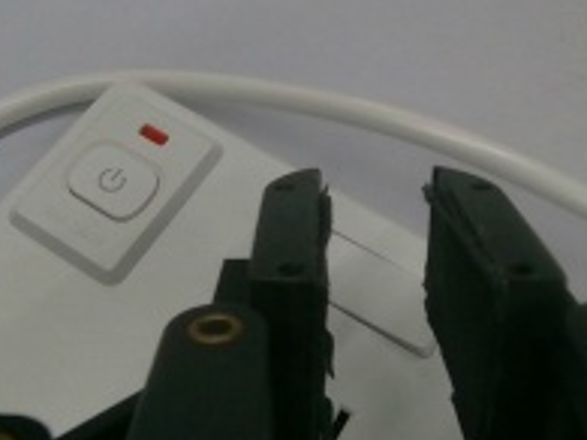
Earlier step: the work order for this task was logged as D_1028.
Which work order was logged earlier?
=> D_1028
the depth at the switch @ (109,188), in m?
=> 0.136
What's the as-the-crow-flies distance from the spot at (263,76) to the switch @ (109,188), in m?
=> 0.066
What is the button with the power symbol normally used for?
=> Turning power on or off
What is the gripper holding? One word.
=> Nothing
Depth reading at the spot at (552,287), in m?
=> 0.074
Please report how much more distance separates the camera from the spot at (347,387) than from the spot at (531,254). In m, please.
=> 0.044
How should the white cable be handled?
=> Move it gently and avoid pulling or sharply bending it.
